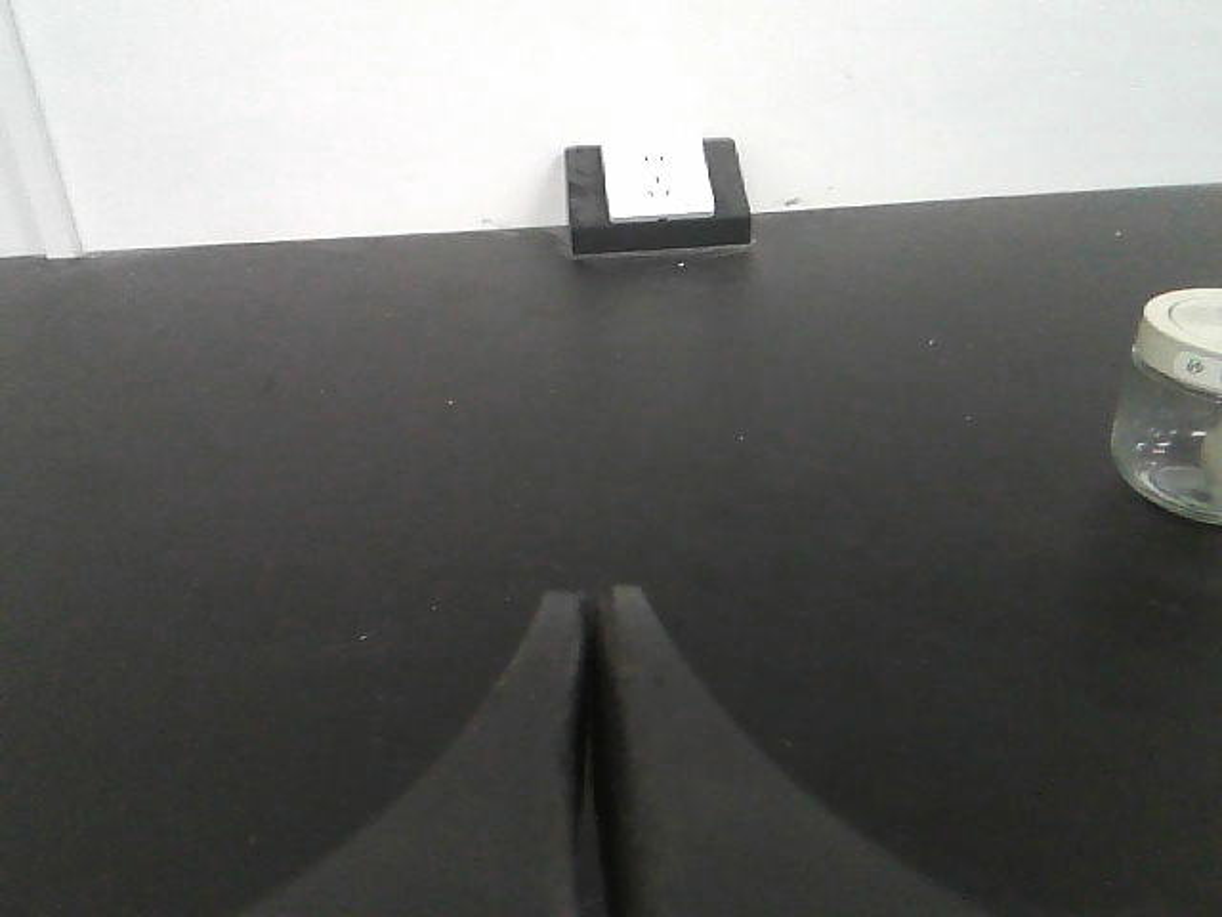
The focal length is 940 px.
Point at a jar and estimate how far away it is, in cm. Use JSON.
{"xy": [1169, 411], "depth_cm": 38.4}
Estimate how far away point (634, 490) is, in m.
0.437
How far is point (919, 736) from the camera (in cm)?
30.1
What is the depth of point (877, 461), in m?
0.450
